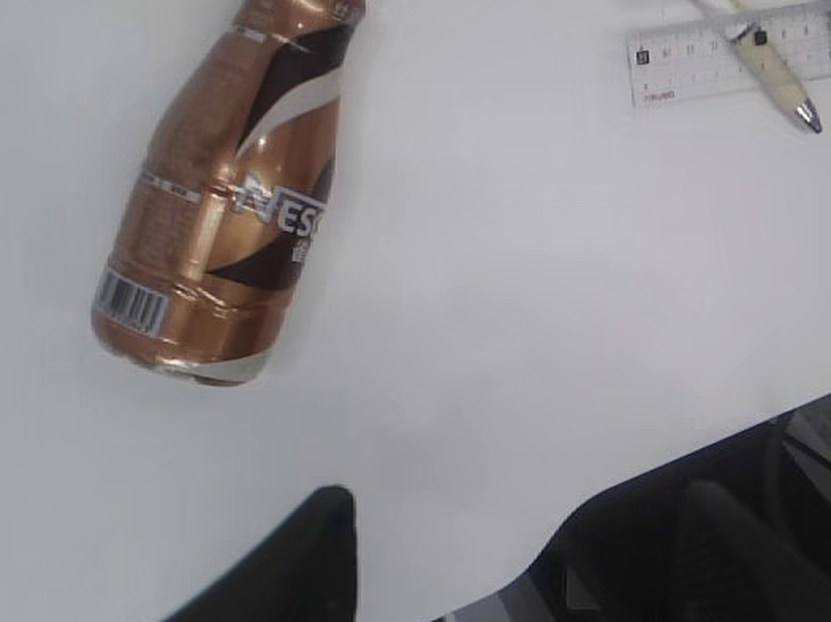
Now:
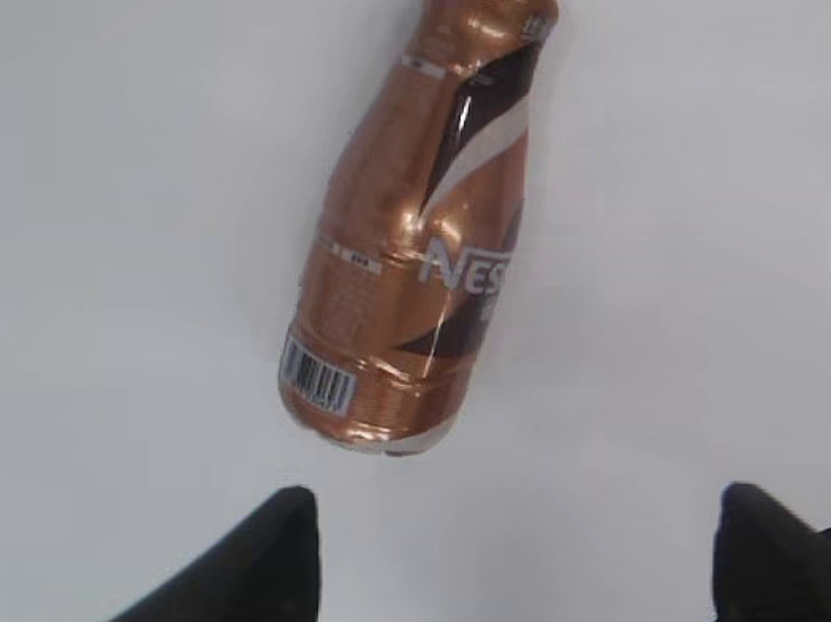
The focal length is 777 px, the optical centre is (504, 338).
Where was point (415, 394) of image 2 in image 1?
[227, 320]
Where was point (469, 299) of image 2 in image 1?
[281, 236]
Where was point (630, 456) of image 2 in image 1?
[434, 417]
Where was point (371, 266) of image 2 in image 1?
[189, 196]
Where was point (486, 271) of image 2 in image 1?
[298, 212]
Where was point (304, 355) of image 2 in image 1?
[119, 281]
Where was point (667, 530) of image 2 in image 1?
[467, 490]
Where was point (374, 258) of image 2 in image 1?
[192, 189]
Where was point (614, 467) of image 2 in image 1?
[420, 428]
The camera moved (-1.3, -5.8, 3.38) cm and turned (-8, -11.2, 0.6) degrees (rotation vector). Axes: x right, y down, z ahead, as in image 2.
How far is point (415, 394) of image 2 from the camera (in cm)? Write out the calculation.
In image 1: (227, 320)
Lens distortion: small
Corrected for the turn = (227, 320) rotated by (8, 11.2, -0.6) degrees = (386, 216)
Disparity in y = 216 − 394 = -178 px
Pixels from centre = 216 − 338 = -122 px
Depth = (focal length × move down − pixels from centre × move ahead) ÷ disparity = (777 × (-5.8) − (-122) × 3.38) ÷ (-178) = (-4506.6 − (-412.36)) ÷ (-178) = -4094.24 ÷ (-178) = 23.0 cm
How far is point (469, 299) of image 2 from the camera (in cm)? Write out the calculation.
In image 1: (281, 236)
Lens distortion: small
Corrected for the turn = (281, 236) rotated by (8, 11.2, -0.6) degrees = (433, 130)
Disparity in y = 130 − 299 = -169 px
Pixels from centre = 130 − 338 = -208 px
Depth = (focal length × move down − pixels from centre × move ahead) ÷ disparity = (777 × (-5.8) − (-208) × 3.38) ÷ (-169) = (-4506.6 − (-703.04)) ÷ (-169) = -3803.56 ÷ (-169) = 22.5 cm
